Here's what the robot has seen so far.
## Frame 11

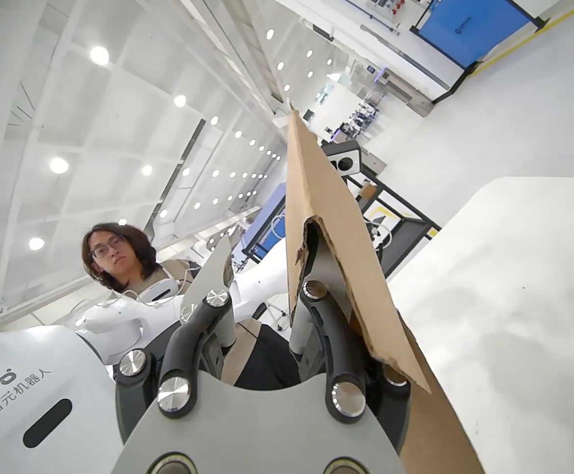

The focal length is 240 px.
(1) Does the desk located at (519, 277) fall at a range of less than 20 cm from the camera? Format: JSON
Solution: {"answer": false}
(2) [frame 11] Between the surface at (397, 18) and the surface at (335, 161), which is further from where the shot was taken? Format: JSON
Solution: {"answer": "surface at (397, 18)"}
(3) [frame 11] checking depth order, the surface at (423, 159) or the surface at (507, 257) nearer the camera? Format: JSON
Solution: {"answer": "surface at (507, 257)"}
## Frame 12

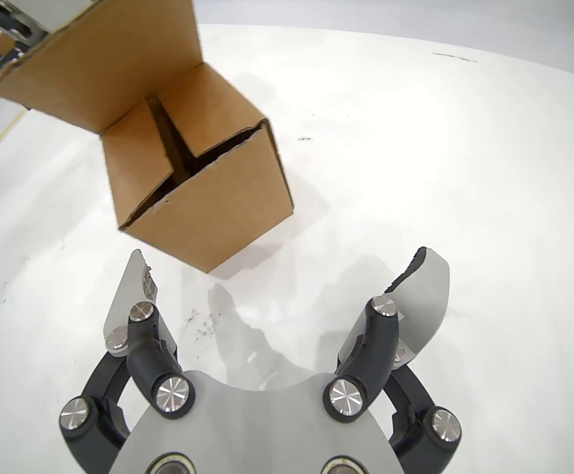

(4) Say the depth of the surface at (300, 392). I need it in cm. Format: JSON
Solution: {"answer_cm": 6.0}
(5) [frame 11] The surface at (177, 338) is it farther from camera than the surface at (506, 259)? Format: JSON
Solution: {"answer": false}
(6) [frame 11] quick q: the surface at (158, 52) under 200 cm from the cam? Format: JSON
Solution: {"answer": false}
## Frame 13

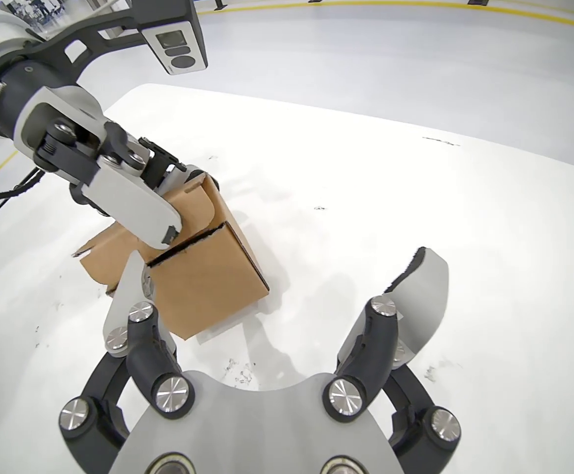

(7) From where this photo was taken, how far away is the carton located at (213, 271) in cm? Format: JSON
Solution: {"answer_cm": 14.5}
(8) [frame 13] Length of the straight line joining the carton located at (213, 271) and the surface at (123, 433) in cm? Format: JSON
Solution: {"answer_cm": 8.9}
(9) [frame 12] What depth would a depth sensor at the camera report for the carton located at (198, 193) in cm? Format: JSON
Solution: {"answer_cm": 11.2}
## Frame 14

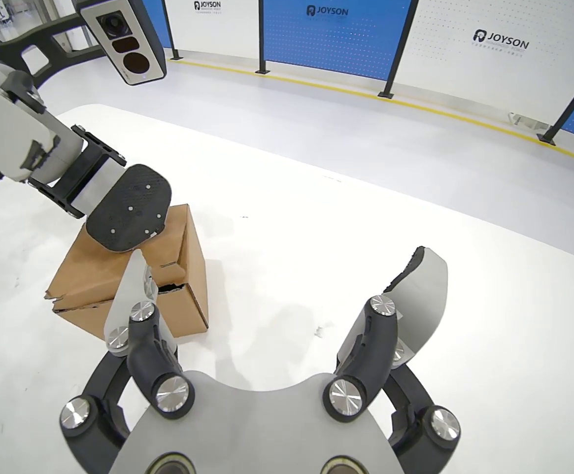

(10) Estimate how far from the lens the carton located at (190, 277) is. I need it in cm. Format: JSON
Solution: {"answer_cm": 16.2}
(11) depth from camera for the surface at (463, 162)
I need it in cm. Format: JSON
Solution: {"answer_cm": 172.7}
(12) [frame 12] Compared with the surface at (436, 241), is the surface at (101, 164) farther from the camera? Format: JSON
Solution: {"answer": true}
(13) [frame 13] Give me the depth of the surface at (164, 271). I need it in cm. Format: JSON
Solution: {"answer_cm": 13.5}
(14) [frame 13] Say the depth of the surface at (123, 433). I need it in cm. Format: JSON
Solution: {"answer_cm": 6.3}
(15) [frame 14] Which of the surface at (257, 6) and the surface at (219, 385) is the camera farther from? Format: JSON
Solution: {"answer": "surface at (257, 6)"}
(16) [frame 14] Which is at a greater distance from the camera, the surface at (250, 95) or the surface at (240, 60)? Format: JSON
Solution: {"answer": "surface at (240, 60)"}
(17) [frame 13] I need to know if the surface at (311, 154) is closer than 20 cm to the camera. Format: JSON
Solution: {"answer": false}
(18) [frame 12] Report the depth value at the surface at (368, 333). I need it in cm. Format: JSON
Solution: {"answer_cm": 7.3}
